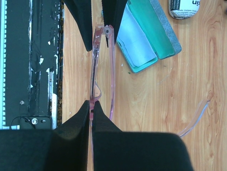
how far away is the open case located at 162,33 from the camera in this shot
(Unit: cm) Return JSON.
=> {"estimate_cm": 29.7}
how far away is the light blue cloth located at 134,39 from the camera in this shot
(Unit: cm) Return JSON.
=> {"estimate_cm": 35.3}
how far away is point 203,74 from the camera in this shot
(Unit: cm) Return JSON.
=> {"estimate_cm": 39.3}
